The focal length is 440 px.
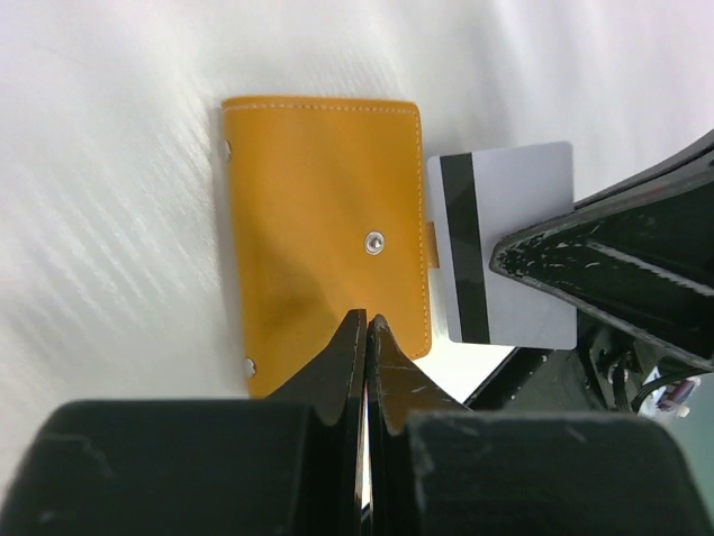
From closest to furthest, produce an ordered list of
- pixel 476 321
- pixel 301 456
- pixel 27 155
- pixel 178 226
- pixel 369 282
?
pixel 301 456 < pixel 27 155 < pixel 178 226 < pixel 369 282 < pixel 476 321

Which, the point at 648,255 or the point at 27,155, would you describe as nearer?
the point at 27,155

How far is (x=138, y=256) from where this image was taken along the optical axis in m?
0.137

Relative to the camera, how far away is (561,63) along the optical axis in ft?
0.774

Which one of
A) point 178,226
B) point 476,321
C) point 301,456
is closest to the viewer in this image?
point 301,456

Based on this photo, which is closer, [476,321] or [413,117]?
[413,117]

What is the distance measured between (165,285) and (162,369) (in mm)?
28

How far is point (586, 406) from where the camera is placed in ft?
0.914

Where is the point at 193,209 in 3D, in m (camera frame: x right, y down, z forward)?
(-0.054, -0.019, 0.145)

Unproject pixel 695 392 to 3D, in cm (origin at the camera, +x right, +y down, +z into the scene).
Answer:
(28.7, 10.6, 36.4)

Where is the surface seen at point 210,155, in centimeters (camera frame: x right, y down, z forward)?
(-4.8, -3.7, 14.6)

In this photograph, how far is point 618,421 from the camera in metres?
0.033

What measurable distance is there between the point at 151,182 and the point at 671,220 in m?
0.167

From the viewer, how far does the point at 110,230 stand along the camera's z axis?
13.3 cm

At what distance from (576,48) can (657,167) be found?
0.127 m

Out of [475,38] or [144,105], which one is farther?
[475,38]

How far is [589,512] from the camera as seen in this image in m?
0.029

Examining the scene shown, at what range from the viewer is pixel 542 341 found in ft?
0.594

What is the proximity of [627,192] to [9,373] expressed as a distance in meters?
0.198

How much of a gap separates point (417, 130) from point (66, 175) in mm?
119

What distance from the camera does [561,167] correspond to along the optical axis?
158 mm

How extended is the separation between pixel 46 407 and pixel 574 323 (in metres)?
0.184

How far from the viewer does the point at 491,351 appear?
23.1cm
